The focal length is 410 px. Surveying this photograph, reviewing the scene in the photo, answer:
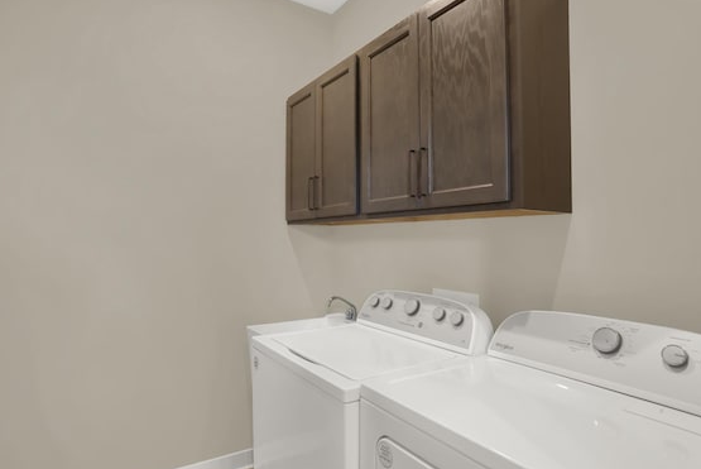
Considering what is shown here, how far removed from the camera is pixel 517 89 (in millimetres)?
1172

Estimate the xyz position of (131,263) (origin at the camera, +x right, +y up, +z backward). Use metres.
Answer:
(-1.08, -0.15, -2.03)

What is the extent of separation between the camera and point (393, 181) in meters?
1.58

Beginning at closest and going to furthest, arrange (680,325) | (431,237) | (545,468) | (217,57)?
1. (545,468)
2. (680,325)
3. (431,237)
4. (217,57)

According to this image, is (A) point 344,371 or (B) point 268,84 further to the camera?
(B) point 268,84

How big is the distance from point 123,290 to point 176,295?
0.25m

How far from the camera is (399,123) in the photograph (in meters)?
1.56

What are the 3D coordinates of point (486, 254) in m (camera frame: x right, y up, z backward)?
(0.55, -0.08, -1.62)

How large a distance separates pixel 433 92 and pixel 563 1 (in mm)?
497

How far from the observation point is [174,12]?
2.17 meters

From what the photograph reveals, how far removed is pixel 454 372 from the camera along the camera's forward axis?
47.5 inches

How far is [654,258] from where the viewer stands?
114 cm

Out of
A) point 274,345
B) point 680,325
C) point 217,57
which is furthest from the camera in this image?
point 217,57

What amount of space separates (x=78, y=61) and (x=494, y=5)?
184 centimetres

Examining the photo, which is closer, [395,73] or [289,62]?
[395,73]

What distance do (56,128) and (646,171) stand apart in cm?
232

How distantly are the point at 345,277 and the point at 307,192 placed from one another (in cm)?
61

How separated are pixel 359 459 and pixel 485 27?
51.7 inches

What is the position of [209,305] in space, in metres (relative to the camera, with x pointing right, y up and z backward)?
(-0.77, -0.39, -2.22)

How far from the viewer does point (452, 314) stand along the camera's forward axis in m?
1.51

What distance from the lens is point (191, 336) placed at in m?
2.18

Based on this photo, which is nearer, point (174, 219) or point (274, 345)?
point (274, 345)

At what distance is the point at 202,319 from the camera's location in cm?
221
